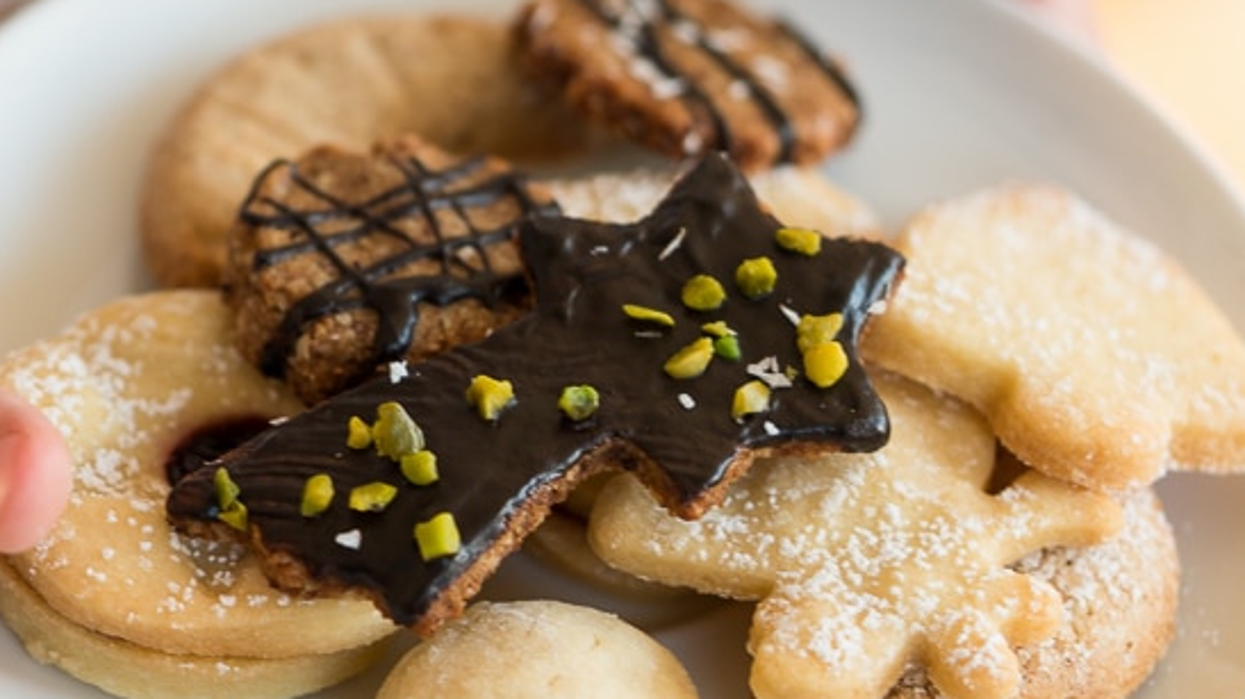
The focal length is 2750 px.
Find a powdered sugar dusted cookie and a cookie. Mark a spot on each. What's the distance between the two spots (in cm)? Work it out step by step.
Powdered sugar dusted cookie: at (872, 561), depth: about 29.6 cm
Cookie: at (570, 401), depth: about 29.2 cm
Gap across the image: about 3.7 cm
Depth gap = 29.6 - 29.2 = 0.4 cm
Straight-line distance = sqrt(gap across the image^2 + depth gap^2) = sqrt(3.7^2 + 0.4^2) = 3.7 cm
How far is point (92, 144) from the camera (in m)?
0.361
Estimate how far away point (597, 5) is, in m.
0.373
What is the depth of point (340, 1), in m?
0.389
